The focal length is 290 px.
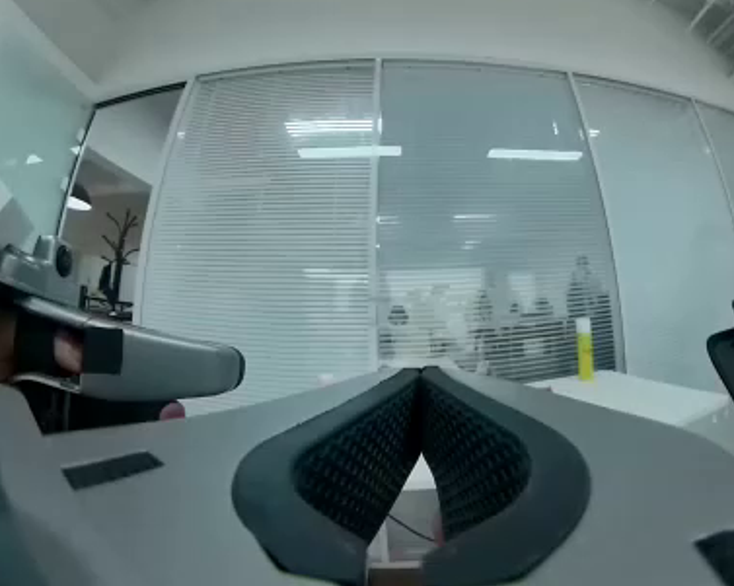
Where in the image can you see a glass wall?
(394, 209)

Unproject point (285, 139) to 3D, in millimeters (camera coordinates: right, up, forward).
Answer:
(-391, 662, 1202)

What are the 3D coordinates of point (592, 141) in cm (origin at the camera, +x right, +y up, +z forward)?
(109.2, 70.3, 102.8)

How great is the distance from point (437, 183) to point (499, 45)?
3.007 ft

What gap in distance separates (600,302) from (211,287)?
1628mm

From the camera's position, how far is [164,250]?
4.036 ft

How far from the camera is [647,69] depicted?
3.123ft

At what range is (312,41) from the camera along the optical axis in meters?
1.190

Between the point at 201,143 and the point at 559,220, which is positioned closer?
the point at 559,220

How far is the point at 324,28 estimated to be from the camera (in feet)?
3.891

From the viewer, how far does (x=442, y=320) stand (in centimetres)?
111.9

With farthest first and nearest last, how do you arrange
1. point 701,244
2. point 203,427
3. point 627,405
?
point 701,244 > point 627,405 > point 203,427

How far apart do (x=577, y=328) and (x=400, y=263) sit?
2.408ft

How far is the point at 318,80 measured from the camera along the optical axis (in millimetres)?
1201

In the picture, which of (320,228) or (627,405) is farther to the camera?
(320,228)

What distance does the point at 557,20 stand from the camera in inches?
40.55

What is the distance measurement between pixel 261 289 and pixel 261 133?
0.700 m

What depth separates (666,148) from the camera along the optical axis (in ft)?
3.149
